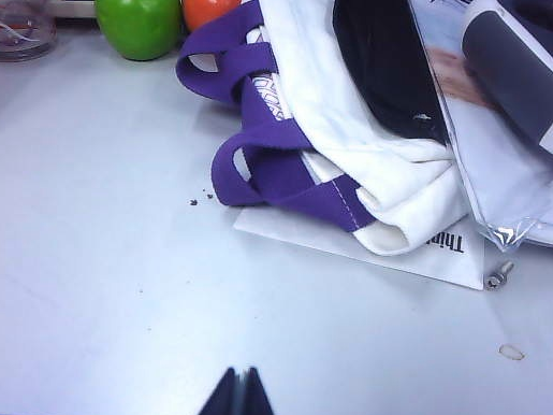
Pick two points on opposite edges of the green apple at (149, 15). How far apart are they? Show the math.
True size ~ 7.6 cm
Edge pixels: (100, 26), (179, 10)
Apparent size = sqrt((179 - 100)**2 + (26 - 10)**2) = 81 px
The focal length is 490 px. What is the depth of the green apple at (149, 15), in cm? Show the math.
Depth = focal length * true size / apparent size = 490 * 7.6 / 81 = 46.0 cm
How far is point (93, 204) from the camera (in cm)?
31.7
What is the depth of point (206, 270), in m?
0.274
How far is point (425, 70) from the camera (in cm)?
34.6
